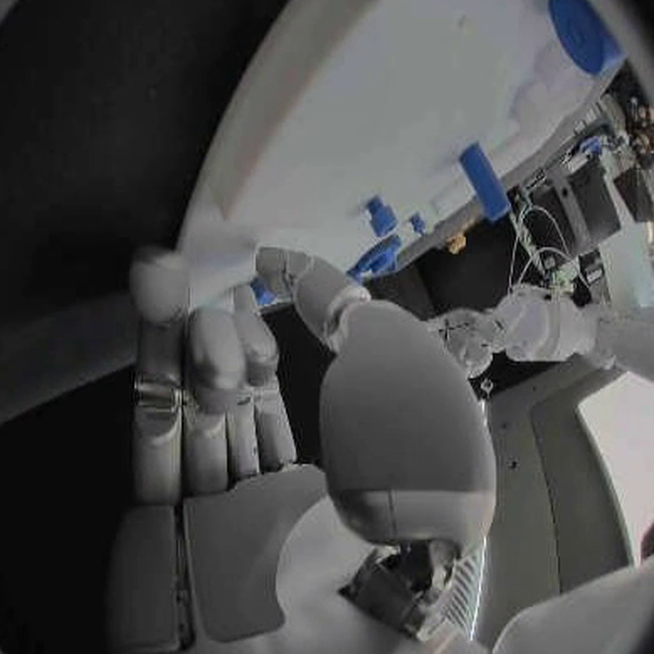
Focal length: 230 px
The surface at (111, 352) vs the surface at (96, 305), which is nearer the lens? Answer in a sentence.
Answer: That's the surface at (96, 305).
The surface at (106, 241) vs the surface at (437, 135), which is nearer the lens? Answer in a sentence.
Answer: That's the surface at (106, 241).
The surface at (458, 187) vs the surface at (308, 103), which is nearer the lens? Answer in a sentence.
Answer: That's the surface at (308, 103).
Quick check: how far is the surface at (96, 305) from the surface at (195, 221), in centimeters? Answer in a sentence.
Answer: They're about 6.1 centimetres apart.
